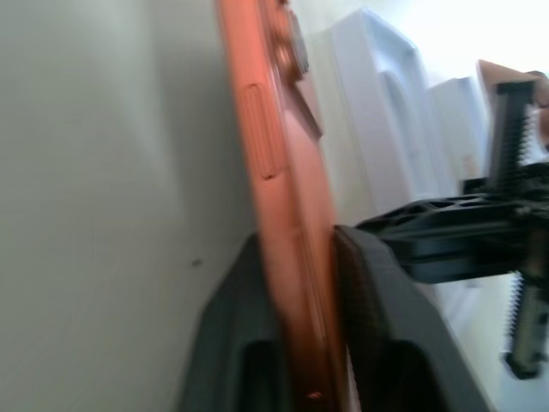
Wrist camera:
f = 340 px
Q: Camera-to-surface at (115, 87) range, in centimetres?
A: About 8.9 cm
Q: Which sits closer to the camera, the surface at (503, 123) or the surface at (83, 156), in this frame?
A: The surface at (83, 156)
Q: Give me the depth of the surface at (322, 392). Answer in centimetres.
A: About 6.5 cm
